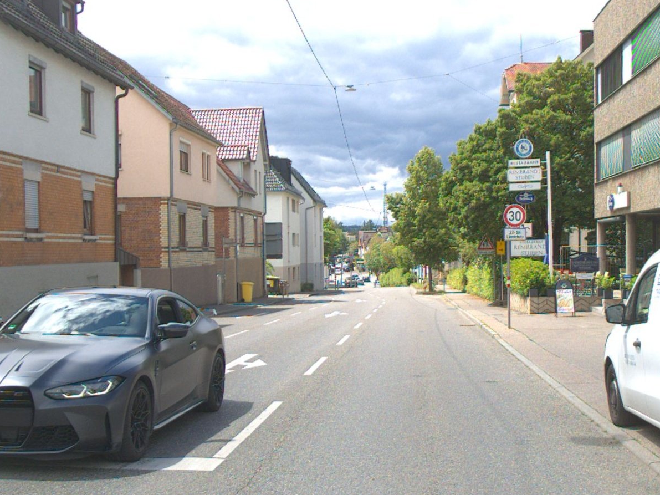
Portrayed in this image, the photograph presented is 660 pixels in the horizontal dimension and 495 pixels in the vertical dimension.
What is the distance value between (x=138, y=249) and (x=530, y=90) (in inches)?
776

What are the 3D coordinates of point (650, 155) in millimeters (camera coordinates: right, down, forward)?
(10206, -2792, 28280)

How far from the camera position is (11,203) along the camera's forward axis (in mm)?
22497

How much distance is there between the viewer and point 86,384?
717 cm

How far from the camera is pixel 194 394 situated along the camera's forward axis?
9.47m

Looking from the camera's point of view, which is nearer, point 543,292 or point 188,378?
point 188,378

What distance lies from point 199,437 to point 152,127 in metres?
28.9

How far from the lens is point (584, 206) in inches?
1562

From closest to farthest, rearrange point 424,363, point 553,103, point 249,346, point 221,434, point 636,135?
1. point 221,434
2. point 424,363
3. point 249,346
4. point 636,135
5. point 553,103

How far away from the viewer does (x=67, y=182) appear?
26071mm

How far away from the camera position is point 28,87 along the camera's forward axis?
23.4 metres

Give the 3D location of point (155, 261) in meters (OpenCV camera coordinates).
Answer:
(-7.08, 0.54, 36.63)

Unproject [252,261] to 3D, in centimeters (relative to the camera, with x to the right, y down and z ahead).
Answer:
(-470, 84, 5495)

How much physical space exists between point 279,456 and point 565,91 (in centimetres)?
3710

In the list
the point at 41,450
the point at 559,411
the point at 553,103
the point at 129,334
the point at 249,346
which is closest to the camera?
the point at 41,450

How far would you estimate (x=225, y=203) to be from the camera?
49910 millimetres

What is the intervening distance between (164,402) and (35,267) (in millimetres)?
16544

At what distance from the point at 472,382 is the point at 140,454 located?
6697 millimetres

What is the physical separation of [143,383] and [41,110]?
18354mm

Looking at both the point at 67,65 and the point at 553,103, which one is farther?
the point at 553,103

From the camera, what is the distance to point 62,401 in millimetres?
7081

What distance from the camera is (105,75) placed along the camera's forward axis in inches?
1090

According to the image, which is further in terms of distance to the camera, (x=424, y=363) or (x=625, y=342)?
(x=424, y=363)
